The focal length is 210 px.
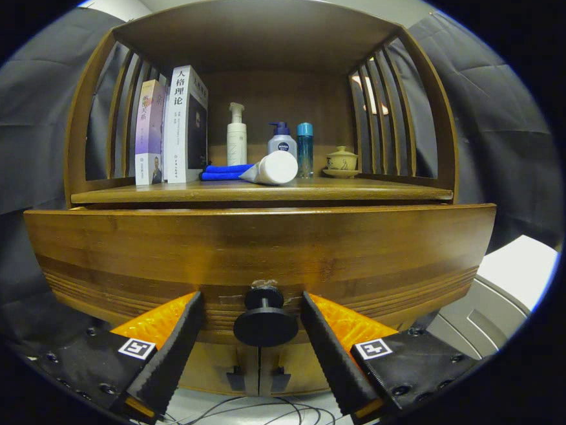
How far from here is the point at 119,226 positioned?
0.122 meters

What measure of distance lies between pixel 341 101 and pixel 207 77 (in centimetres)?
38.7

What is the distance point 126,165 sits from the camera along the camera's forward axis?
0.322 m

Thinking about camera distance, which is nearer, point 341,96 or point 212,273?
point 212,273

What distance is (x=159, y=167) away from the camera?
13.75 inches

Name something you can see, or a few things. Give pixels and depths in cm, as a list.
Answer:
- drawer [259, 250]: 13.8 cm

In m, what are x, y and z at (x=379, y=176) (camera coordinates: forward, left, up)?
(0.425, -0.214, 0.088)

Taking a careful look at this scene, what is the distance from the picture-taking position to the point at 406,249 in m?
0.156

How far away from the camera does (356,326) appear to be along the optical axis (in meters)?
0.097

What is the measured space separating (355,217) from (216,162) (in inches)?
18.19

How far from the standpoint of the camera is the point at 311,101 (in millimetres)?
505

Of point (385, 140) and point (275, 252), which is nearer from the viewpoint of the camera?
point (275, 252)

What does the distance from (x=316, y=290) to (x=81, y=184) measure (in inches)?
13.50

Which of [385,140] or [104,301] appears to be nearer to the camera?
[104,301]

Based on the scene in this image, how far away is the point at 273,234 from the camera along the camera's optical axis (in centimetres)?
13.7

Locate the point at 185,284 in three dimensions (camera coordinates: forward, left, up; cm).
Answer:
(13.7, 7.1, -6.2)

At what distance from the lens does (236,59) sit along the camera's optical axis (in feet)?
1.296

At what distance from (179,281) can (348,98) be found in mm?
632
